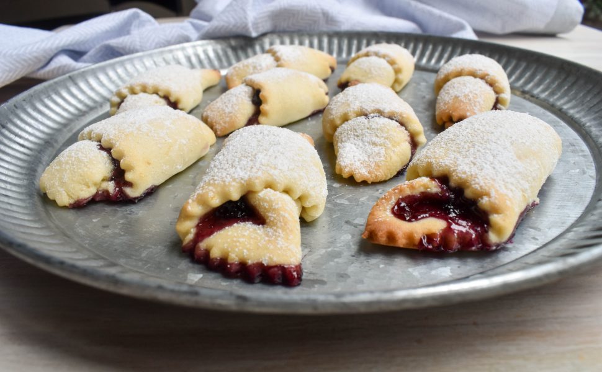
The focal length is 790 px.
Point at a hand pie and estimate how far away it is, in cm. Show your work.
Location: (468, 185)
Opposite edges: (375, 242), (555, 132)
Size in pixels = sqrt((555 - 375)^2 + (242 - 132)^2) = 211 px
Actual size ≈ 7.8 cm
Distance = focal length * actual size / size in pixels = 790 * 7.8 / 211 = 29.2 cm
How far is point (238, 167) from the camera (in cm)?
29.4
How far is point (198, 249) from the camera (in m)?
0.278
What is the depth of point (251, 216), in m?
0.288
